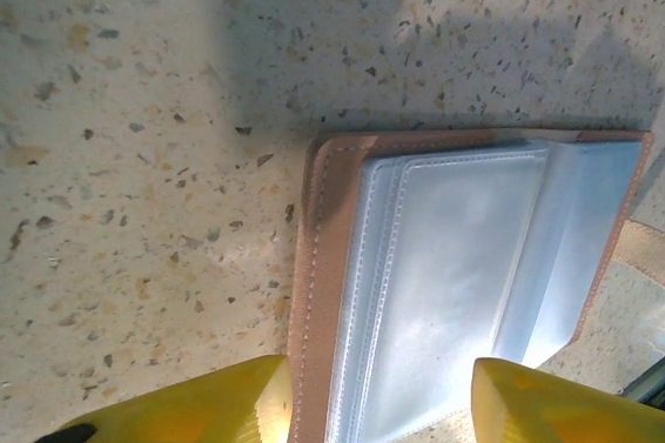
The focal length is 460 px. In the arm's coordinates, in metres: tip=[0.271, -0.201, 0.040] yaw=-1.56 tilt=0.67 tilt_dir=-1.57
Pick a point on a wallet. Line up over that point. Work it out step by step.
Wallet: at (451, 248)
Spot straight below the gripper: (322, 322)
Offset right in the image: about 0.037 m
Offset up in the image: about 0.009 m
Image right, in the arm's axes = (cos(yaw), sin(yaw)) = (cos(-1.56), sin(-1.56)) = (0.011, -1.000)
Image up, in the arm's axes = (-sin(yaw), cos(yaw)) = (1.000, 0.011)
Move = offset right * image right + offset up * image up = 0.037 * (0.011, -1.000) + 0.009 * (1.000, 0.011) = (0.009, -0.037) m
New position = tip + move = (0.271, -0.201) + (0.009, -0.037) = (0.280, -0.238) m
Length of the move = sqrt(0.009^2 + (-0.037)^2) = 0.038 m
Lined up before moving (within 0.02 m)? 0.038 >= 0.02, so no
